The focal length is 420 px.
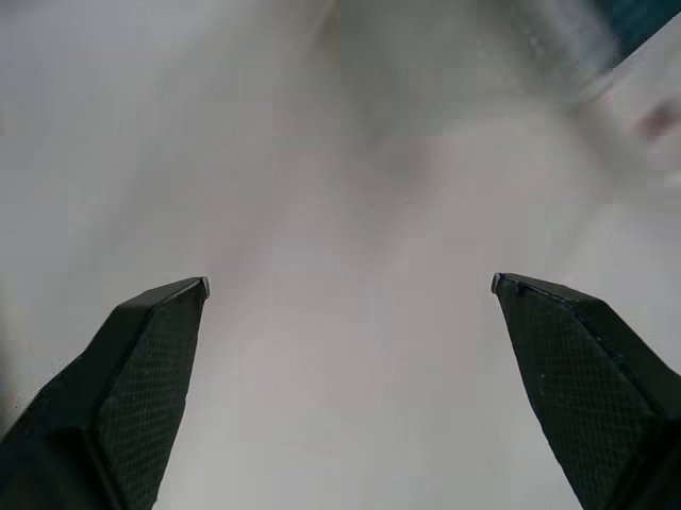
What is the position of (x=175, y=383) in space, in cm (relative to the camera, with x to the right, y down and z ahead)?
(-3.1, 2.5, 8.1)

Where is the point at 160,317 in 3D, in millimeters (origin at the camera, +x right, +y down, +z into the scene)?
(-31, 11, 75)

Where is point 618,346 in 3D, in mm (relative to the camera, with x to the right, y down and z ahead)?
(45, 15, 65)

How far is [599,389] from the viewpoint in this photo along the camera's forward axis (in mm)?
66

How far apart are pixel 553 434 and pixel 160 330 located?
0.248 ft

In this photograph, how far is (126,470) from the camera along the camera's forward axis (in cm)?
6.2

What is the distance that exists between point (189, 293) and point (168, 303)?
0.014 metres

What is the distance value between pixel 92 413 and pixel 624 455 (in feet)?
0.248

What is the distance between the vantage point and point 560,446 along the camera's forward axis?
0.076 meters

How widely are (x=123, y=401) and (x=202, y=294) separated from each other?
1.68 inches

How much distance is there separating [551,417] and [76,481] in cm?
8.0

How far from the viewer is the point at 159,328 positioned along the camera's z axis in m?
0.074

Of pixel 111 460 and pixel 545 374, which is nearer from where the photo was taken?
pixel 111 460

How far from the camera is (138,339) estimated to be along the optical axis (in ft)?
0.220

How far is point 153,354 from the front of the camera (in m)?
0.072

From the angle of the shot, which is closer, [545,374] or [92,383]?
[92,383]

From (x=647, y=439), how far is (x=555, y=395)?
0.069ft

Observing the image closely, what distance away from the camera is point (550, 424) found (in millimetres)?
80

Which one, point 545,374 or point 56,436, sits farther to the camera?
point 545,374

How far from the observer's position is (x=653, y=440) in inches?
2.22

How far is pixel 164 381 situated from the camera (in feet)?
0.248
